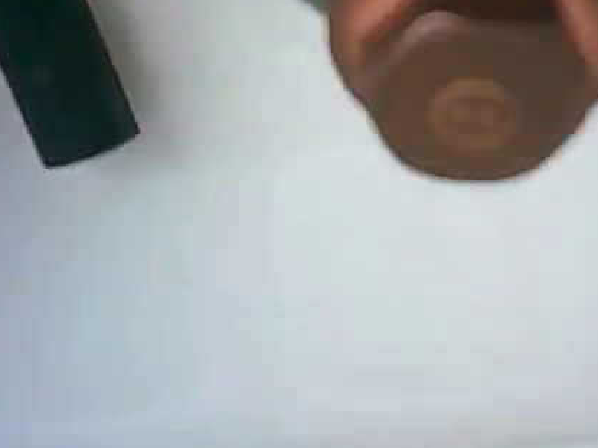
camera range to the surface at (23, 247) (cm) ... 23.3
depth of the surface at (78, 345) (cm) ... 23.1
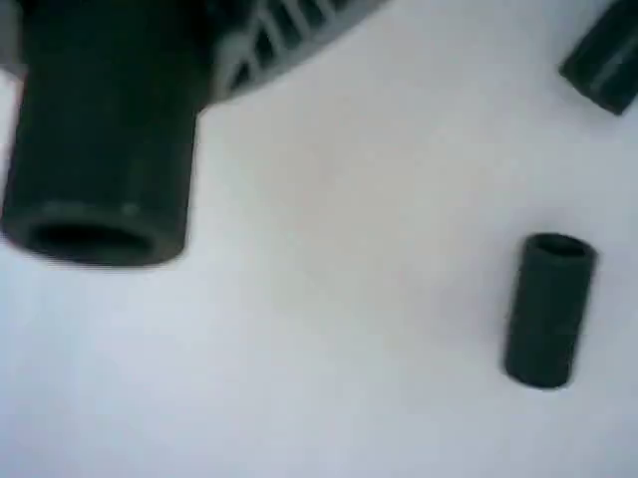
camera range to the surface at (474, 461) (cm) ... 20.0
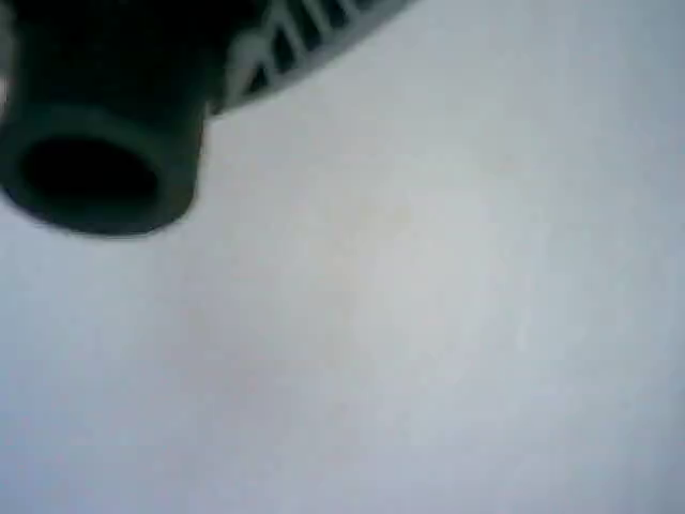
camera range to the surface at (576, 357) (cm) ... 20.7
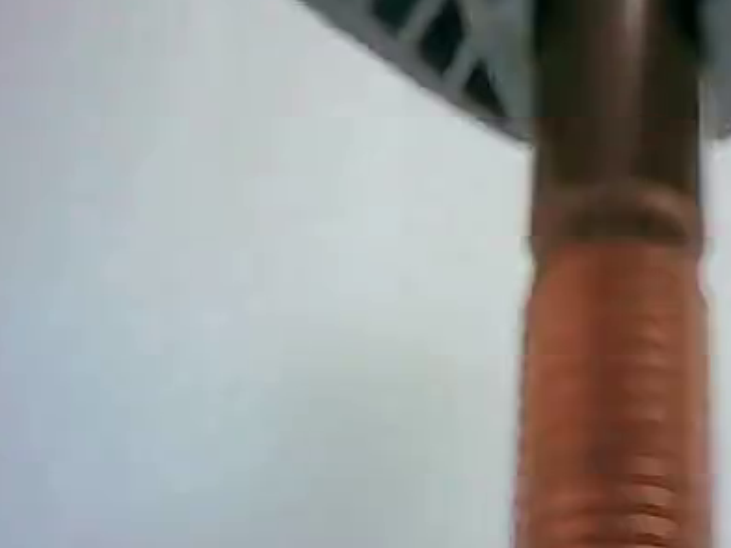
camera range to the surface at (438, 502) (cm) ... 19.5
